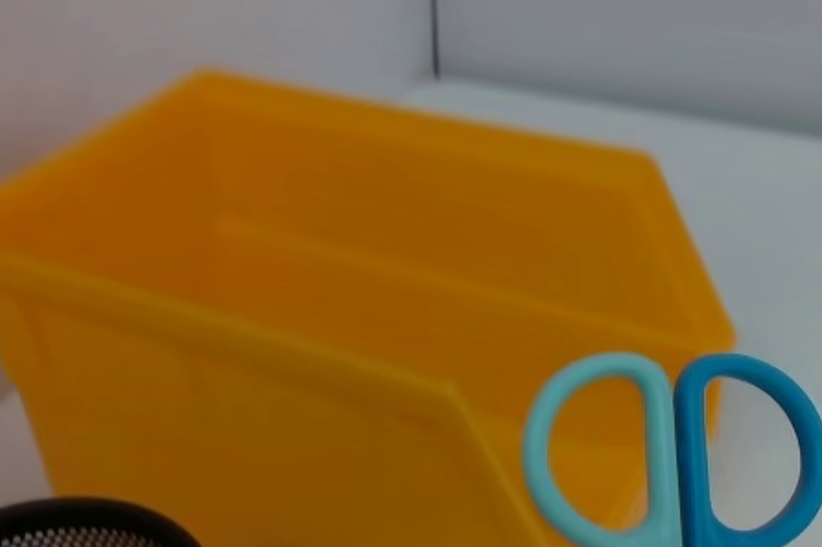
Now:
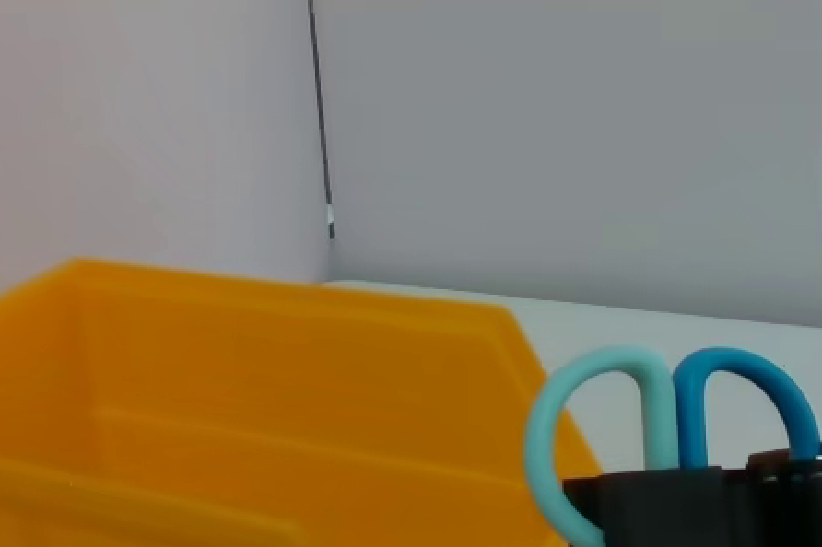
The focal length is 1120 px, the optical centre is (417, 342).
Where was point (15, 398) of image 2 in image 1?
[150, 216]
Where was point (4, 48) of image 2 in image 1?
out of view
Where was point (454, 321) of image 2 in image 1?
[594, 167]
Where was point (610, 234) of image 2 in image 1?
[731, 48]
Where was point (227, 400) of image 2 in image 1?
[354, 227]
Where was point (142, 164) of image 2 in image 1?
out of view
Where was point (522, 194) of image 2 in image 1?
out of view
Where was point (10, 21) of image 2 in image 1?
out of view
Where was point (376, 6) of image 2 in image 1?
out of view
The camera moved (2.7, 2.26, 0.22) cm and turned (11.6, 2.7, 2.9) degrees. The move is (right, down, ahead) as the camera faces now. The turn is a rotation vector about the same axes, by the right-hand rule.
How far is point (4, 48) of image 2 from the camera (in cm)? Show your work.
Match in image 1: out of view, so can't triangulate
Depth ≈ 47.5 cm
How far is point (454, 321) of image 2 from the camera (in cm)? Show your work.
Match in image 1: (594, 167)
Lens distortion: small
Corrected for the turn = (594, 167) rotated by (-11.6, -2.7, -2.9) degrees = (535, 388)
Shift in x = 535 − 454 = 81 px
Pixels from centre = 535 − 417 = 118 px
Depth = (focal length × move right − pixels from centre × move ahead) ÷ shift = (1120 × 2.7 − 118 × 0.22) ÷ 81 = (3024 − 25.96) ÷ 81 = 2998.04 ÷ 81 = 37.0 cm
